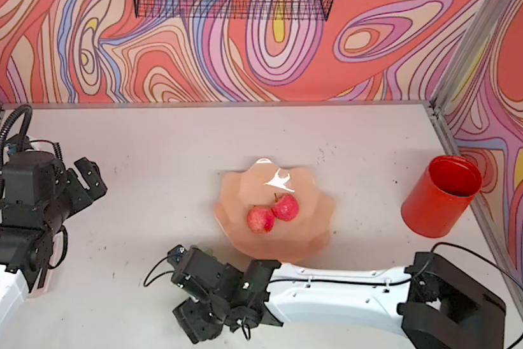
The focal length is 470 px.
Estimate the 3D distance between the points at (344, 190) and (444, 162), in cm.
21.1
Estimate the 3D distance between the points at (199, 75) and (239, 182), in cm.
33.3
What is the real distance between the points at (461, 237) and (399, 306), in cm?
62.2
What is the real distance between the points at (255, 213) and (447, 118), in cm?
67.8
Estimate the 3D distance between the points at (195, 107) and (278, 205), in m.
0.415
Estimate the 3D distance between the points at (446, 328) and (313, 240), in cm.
50.4
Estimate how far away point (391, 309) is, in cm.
48.1
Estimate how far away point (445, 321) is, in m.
0.456
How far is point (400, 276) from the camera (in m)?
0.503
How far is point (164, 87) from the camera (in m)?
1.239
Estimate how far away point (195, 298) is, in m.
0.687
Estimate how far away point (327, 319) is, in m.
0.567
